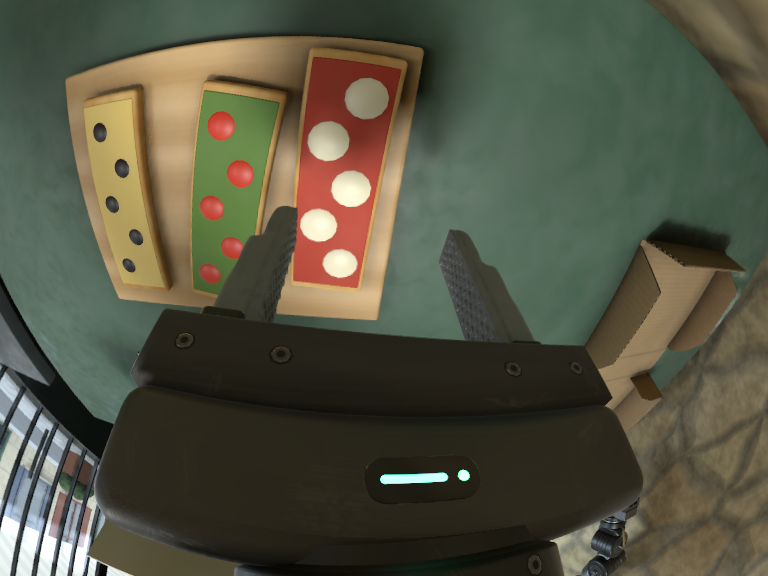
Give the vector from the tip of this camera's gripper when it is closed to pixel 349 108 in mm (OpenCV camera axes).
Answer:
(-14, -77, 10)

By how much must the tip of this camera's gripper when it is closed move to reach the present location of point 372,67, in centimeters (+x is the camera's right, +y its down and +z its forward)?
(-0.1, -9.6, -0.4)

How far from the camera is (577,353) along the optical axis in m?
0.07

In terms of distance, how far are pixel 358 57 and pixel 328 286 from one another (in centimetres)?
16.2

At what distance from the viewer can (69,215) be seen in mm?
197

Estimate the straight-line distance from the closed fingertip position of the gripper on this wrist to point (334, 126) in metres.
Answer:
0.07

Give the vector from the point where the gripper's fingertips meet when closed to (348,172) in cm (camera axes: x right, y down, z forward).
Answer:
(-1.6, -4.6, 3.5)

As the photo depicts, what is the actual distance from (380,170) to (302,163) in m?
0.05

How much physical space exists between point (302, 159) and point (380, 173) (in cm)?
4.9

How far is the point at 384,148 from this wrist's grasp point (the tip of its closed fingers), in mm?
65

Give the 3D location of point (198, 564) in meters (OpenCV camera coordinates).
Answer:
(-0.195, 0.291, 0.204)

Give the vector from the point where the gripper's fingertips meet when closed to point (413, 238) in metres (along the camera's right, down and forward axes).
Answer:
(0.029, -0.014, 0.098)

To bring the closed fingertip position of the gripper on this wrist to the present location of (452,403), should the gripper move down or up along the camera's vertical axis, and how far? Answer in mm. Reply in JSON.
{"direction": "down", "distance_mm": 47}

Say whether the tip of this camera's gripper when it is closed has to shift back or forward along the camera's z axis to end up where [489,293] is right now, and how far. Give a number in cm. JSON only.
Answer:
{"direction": "back", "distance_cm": 3.8}

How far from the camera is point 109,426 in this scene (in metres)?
1.77

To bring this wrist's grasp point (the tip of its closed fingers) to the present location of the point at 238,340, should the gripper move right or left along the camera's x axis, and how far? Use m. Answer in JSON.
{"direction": "left", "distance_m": 0.024}

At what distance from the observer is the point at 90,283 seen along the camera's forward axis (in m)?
0.25

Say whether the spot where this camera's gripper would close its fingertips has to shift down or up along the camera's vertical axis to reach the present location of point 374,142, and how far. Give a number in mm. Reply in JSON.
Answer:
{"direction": "up", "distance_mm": 61}

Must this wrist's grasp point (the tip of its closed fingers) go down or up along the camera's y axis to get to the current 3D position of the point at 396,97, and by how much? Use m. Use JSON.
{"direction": "up", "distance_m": 0.083}

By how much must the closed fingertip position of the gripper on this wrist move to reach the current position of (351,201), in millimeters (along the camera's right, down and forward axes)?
(-15, -30, 47)
